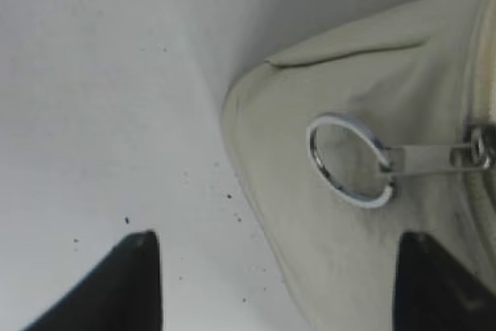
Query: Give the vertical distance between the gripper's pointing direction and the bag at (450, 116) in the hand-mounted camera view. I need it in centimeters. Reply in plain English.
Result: In the tool frame, the up-or-down offset from the tool line to the bag at (450, 116) is 1.7 cm up.
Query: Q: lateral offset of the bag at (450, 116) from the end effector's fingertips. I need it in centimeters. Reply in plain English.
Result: Lining my fingers up with the bag at (450, 116) takes a sideways move of 4.2 cm to the right.
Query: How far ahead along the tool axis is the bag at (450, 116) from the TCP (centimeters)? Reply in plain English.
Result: The approach-axis offset between the TCP and the bag at (450, 116) is 4.6 cm.
